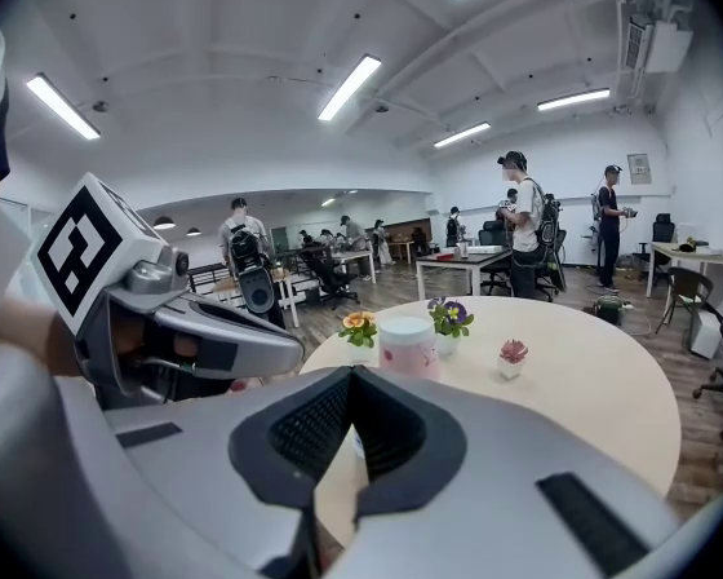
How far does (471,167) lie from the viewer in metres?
3.988

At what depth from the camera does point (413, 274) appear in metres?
4.689

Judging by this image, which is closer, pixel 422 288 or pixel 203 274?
pixel 422 288

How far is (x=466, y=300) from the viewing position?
853 millimetres

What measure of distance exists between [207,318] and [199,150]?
3861 millimetres

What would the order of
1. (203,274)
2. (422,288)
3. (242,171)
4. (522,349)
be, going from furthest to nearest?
(203,274) → (242,171) → (422,288) → (522,349)

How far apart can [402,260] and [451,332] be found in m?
5.441

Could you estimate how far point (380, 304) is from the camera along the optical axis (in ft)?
10.061

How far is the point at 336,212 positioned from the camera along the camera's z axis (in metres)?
5.220

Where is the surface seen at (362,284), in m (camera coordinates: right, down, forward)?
(0.017, -0.099, 4.354)

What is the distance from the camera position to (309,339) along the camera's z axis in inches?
88.19

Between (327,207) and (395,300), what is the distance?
348.2cm

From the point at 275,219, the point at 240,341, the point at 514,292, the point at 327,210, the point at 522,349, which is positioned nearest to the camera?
the point at 240,341

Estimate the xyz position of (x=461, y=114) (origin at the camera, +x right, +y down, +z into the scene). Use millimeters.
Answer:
(2100, -3502, 2842)

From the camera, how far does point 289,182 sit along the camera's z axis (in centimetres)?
305.1

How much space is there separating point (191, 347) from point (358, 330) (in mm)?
416

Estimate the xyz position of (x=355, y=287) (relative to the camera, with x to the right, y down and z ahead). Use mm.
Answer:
(-124, -40, 4215)

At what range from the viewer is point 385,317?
81.9cm

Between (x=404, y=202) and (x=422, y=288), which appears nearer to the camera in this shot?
(x=422, y=288)

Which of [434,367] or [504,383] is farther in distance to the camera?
[504,383]

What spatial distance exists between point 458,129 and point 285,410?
522.9 cm

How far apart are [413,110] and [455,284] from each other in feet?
10.797

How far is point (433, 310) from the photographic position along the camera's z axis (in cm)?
50.4
